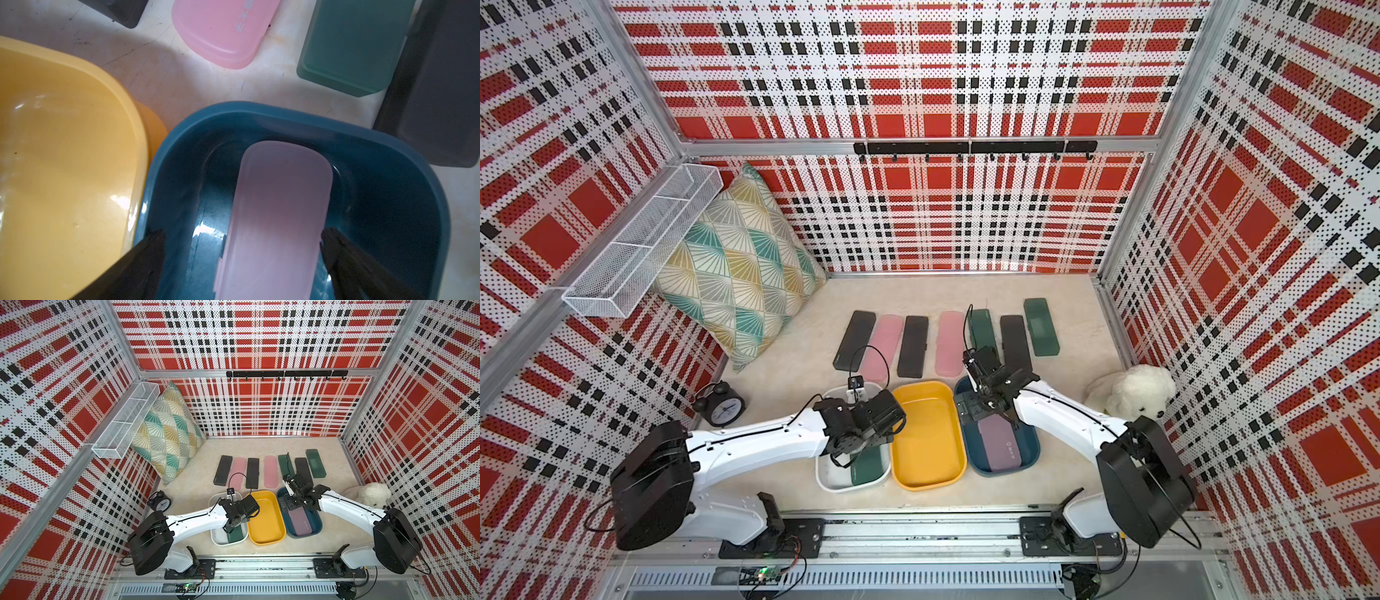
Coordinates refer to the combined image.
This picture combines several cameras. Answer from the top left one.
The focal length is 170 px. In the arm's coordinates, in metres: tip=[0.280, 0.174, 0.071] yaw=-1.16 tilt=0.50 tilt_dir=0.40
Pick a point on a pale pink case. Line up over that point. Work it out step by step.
Pale pink case: at (280, 207)
Where the gripper would land: (246, 216)
Offset right in the image ≈ 0.028 m
Offset up in the image ≈ 0.007 m
Image right, in the arm's axes = (cos(yaw), sin(yaw)) = (cos(-1.16), sin(-1.16)) = (0.399, -0.917)
Image up, in the arm's axes = (-sin(yaw), cos(yaw)) = (0.917, 0.399)
Move = offset right × image right + offset up × image up = 0.028 × (0.399, -0.917) + 0.007 × (0.917, 0.399) = (0.018, -0.023) m
Goal = tip + move = (0.280, 0.174) + (0.018, -0.023) = (0.298, 0.151) m
Distance to move = √(0.018² + (-0.023)²) = 0.029 m
Lined up to begin with (within 0.02 m)? 0.029 ≥ 0.02, so no
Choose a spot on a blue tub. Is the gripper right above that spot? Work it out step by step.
Blue tub: at (389, 182)
Where the gripper would land: (246, 216)
Offset right in the image ≈ 0.099 m
Offset up in the image ≈ 0.030 m
Image right, in the arm's axes = (cos(yaw), sin(yaw)) = (cos(-1.16), sin(-1.16)) = (0.399, -0.917)
Image up, in the arm's axes = (-sin(yaw), cos(yaw)) = (0.917, 0.399)
Move = offset right × image right + offset up × image up = 0.099 × (0.399, -0.917) + 0.030 × (0.917, 0.399) = (0.067, -0.079) m
Goal = tip + move = (0.280, 0.174) + (0.067, -0.079) = (0.347, 0.095) m
Distance to move = √(0.067² + (-0.079)²) = 0.104 m
Lined up (within 0.02 m)? 0.104 ≥ 0.02, so no
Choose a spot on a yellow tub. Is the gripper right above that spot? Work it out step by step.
Yellow tub: at (65, 169)
Where the gripper would land: (246, 216)
Offset right in the image ≈ -0.168 m
Offset up in the image ≈ 0.034 m
Image right, in the arm's axes = (cos(yaw), sin(yaw)) = (cos(-1.16), sin(-1.16)) = (0.399, -0.917)
Image up, in the arm's axes = (-sin(yaw), cos(yaw)) = (0.917, 0.399)
Move = offset right × image right + offset up × image up = -0.168 × (0.399, -0.917) + 0.034 × (0.917, 0.399) = (-0.036, 0.168) m
Goal = tip + move = (0.280, 0.174) + (-0.036, 0.168) = (0.244, 0.342) m
Distance to move = √((-0.036)² + 0.168²) = 0.172 m
Lined up (within 0.02 m)? 0.172 ≥ 0.02, so no
